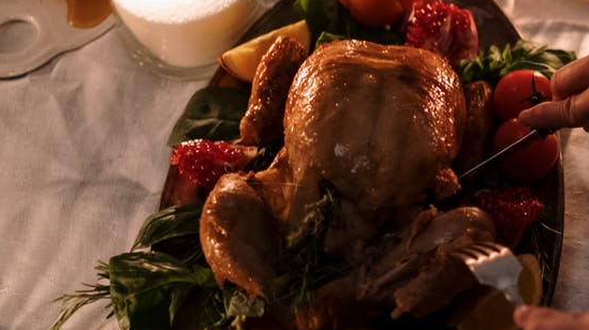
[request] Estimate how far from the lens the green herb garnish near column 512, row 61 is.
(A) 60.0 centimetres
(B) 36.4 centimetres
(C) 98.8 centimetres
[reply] C
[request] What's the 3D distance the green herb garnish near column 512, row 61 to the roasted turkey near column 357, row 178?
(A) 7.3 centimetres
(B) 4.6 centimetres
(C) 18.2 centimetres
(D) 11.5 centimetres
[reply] C
